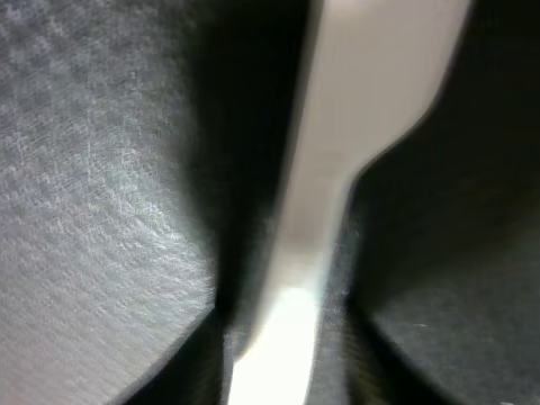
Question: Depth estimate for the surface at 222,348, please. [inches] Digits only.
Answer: 3.5

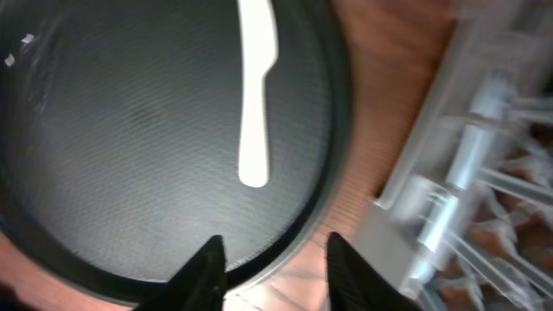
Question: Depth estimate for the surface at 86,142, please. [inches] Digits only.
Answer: 10.4

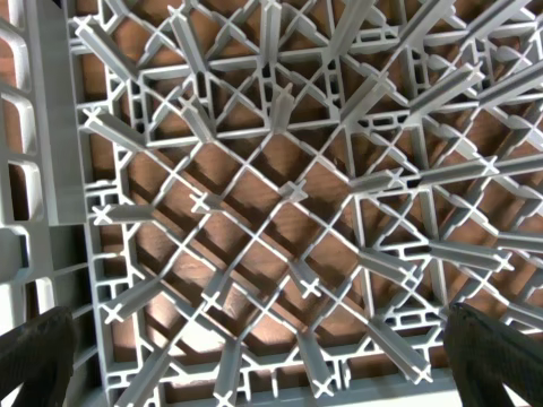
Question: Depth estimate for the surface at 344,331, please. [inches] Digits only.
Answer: 11.2

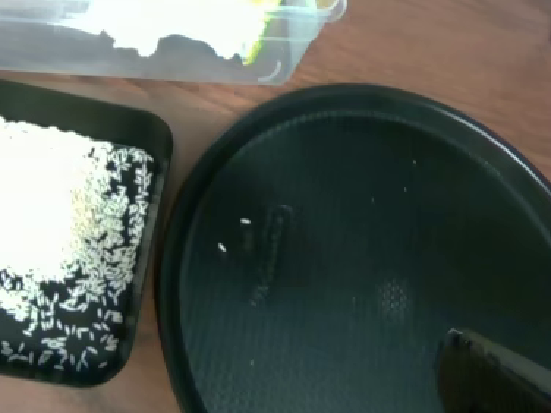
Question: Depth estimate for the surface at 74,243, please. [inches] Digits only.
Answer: 12.6

